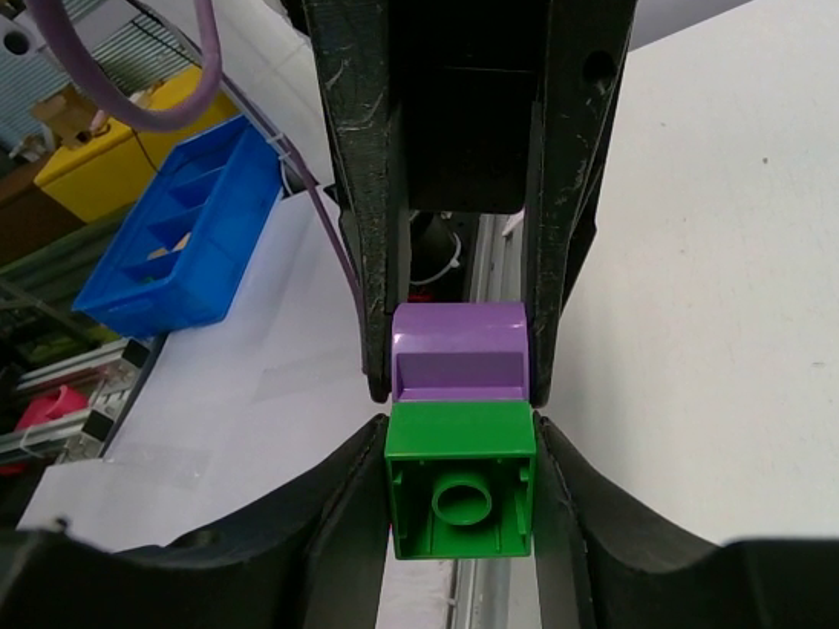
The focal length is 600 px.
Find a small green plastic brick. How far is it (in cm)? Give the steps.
Location: (461, 456)
Opposite edges: (460, 403), (462, 558)
Span in the image = sqrt((462 - 460)**2 + (558 - 403)**2) = 155 px
Physical span ~ 3.5 cm
Distance from the camera = focal length * physical span / span in the image = 600 * 3.5 / 155 = 13.5 cm
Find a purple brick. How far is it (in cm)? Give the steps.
Location: (457, 352)
Opposite edges: (392, 351), (527, 351)
Span in the image = 527 - 392 = 135 px
Physical span ~ 3.1 cm
Distance from the camera = focal length * physical span / span in the image = 600 * 3.1 / 135 = 13.8 cm
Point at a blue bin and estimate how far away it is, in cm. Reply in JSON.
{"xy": [186, 288], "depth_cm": 71.4}
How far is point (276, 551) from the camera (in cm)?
6.7
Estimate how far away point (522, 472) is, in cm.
12.9
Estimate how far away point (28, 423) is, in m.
0.807
